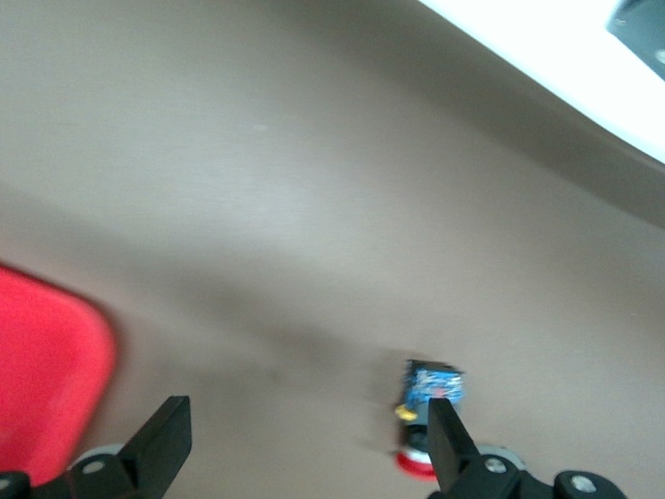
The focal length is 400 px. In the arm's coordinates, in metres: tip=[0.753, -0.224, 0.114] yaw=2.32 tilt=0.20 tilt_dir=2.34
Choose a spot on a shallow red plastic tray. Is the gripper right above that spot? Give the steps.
Shallow red plastic tray: pixel (43, 353)
Spot straight below the gripper: (287, 328)
Error right in the picture ≈ -0.156 m
Error up in the picture ≈ -0.005 m
Picture right, in the arm's axes = (cos(yaw), sin(yaw)) = (cos(2.32), sin(2.32)) = (-0.681, 0.732)
Picture up, in the arm's axes = (-sin(yaw), cos(yaw)) = (-0.732, -0.681)
Move = error right × picture right + error up × picture up = -0.156 × (-0.681, 0.732) + (-0.005) × (-0.732, -0.681) = (0.110, -0.111) m
New position = tip + move = (0.753, -0.224) + (0.110, -0.111) = (0.863, -0.335) m
Length of the move = √(0.110² + (-0.111)²) = 0.156 m
Lined up (within 0.02 m)? 0.156 ≥ 0.02, so no
